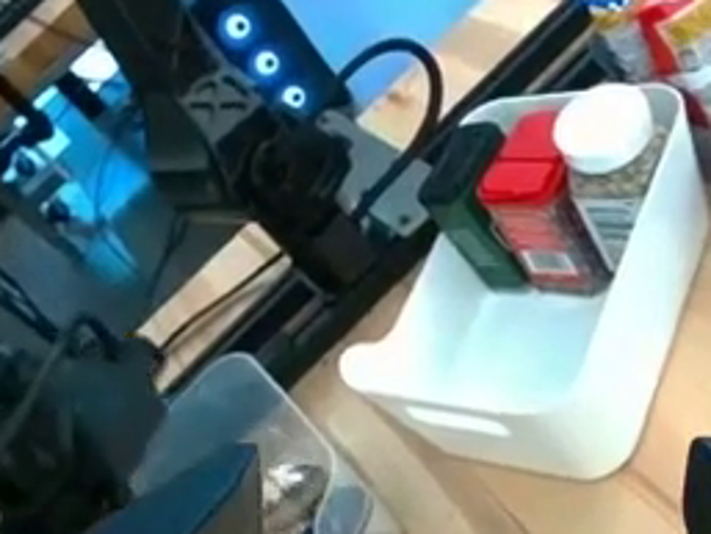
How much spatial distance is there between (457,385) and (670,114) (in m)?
0.185

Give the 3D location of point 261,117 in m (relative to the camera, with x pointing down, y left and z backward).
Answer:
(-0.082, 0.051, -0.514)

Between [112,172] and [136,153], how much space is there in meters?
0.097

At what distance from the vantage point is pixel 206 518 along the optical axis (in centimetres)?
8.3

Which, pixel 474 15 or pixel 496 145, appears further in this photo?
pixel 474 15

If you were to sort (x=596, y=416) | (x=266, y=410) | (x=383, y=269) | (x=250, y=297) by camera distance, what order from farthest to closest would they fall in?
(x=250, y=297), (x=383, y=269), (x=266, y=410), (x=596, y=416)

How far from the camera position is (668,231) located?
42.8 cm

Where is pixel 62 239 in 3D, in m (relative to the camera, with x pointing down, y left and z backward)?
(-0.077, 0.864, -2.736)

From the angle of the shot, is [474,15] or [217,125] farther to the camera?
[474,15]

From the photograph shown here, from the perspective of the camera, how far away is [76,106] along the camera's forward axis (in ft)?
9.251

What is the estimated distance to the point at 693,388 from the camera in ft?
1.406

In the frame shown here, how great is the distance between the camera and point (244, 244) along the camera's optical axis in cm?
72.3

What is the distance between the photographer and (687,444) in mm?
412

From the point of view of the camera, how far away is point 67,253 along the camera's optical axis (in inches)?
105.43

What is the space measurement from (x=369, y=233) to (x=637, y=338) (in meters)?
0.231

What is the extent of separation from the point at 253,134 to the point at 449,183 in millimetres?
114

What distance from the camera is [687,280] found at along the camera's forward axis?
454 millimetres

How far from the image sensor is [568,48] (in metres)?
0.645

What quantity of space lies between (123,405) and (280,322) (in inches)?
8.36

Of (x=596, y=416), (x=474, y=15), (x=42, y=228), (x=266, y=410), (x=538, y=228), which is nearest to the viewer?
(x=596, y=416)

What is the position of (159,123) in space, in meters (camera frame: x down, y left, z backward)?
(-0.079, 0.109, -0.517)

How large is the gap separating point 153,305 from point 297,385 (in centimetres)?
169.4

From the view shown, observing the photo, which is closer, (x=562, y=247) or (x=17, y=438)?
(x=17, y=438)
